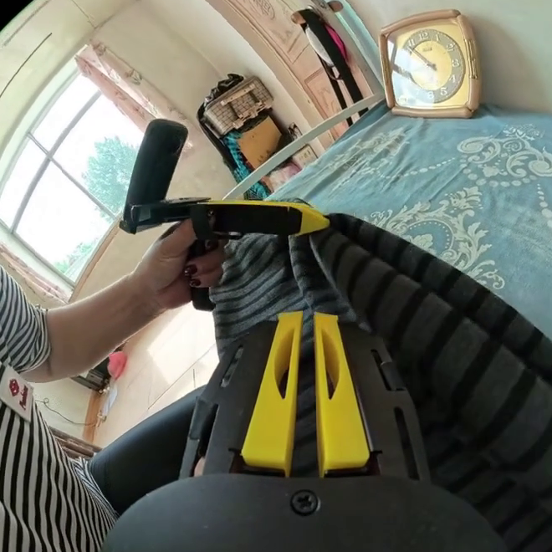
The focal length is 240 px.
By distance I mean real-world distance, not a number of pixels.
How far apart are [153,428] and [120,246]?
329.5 centimetres

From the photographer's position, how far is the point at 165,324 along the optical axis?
259.7cm

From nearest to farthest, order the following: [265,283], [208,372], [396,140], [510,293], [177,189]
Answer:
[510,293] < [265,283] < [396,140] < [208,372] < [177,189]

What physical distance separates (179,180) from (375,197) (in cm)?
285.9

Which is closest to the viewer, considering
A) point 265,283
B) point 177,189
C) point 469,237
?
point 469,237

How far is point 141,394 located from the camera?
1.976 metres

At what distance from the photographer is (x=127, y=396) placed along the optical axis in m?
2.203

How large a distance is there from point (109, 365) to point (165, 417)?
346.0 centimetres

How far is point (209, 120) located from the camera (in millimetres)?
1956

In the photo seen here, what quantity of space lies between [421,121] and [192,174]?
2.697 metres

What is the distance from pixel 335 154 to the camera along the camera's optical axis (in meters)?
0.792

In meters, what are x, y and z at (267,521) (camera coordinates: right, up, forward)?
(-0.004, -0.051, 0.032)

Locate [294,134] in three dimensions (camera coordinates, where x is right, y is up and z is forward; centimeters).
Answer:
(14.0, 136.1, 208.4)

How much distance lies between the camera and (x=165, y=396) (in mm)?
1651

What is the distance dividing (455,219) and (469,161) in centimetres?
21.0

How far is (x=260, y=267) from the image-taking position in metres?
0.460

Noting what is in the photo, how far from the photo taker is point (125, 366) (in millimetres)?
2788

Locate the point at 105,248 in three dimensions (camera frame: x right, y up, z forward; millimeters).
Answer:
(-2362, 469, 2883)

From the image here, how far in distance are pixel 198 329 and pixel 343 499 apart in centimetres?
205.9

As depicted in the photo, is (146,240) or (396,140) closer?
(396,140)

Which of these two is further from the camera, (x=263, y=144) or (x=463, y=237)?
(x=263, y=144)

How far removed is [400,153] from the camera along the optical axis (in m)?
0.549
